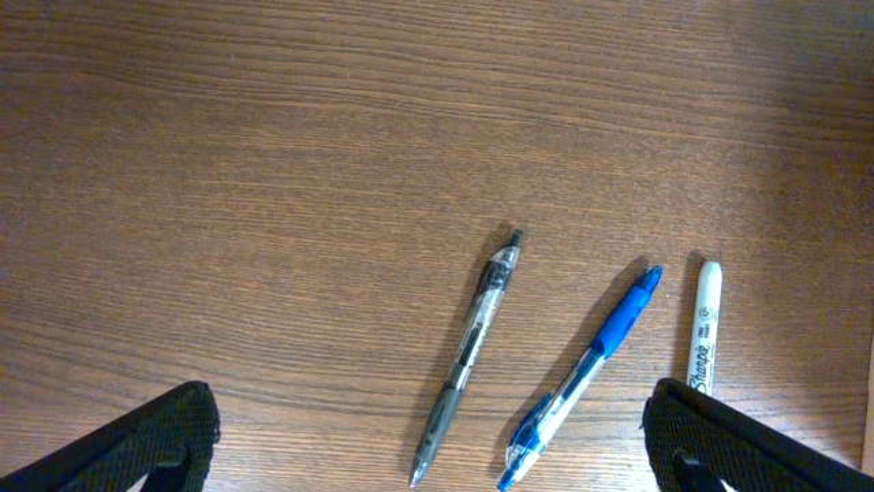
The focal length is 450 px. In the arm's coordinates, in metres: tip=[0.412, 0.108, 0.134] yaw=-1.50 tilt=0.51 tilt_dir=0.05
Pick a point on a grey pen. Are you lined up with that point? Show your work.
Grey pen: at (501, 264)
Going straight down, the gripper lands at: (431, 324)
Offset right in the image ≈ 0.036 m
Offset up in the image ≈ 0.033 m
Image right, in the arm's axes = (cos(yaw), sin(yaw)) = (cos(-1.50), sin(-1.50)) = (0.071, -0.997)
Image up, in the arm's axes = (-sin(yaw), cos(yaw)) = (0.997, 0.071)
Move = offset right · image right + offset up · image up = 0.036 · (0.071, -0.997) + 0.033 · (0.997, 0.071) = (0.035, -0.034) m
Target = tip + move = (0.412, 0.108) + (0.035, -0.034) = (0.447, 0.074) m
Distance to move = √(0.035² + (-0.034)²) = 0.049 m
Lined up (within 0.02 m)? 0.049 ≥ 0.02, so no
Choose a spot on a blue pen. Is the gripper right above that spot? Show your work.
Blue pen: at (538, 428)
Going straight down, the gripper lands at: (431, 324)
Offset right in the image ≈ 0.056 m
Offset up in the image ≈ -0.053 m
Image right, in the arm's axes = (cos(yaw), sin(yaw)) = (cos(-1.50), sin(-1.50)) = (0.071, -0.997)
Image up, in the arm's axes = (-sin(yaw), cos(yaw)) = (0.997, 0.071)
Move = offset right · image right + offset up · image up = 0.056 · (0.071, -0.997) + (-0.053) · (0.997, 0.071) = (-0.049, -0.060) m
Target = tip + move = (0.412, 0.108) + (-0.049, -0.060) = (0.363, 0.048) m
Distance to move = √((-0.049)² + (-0.060)²) = 0.077 m
Lined up (within 0.02 m)? 0.077 ≥ 0.02, so no
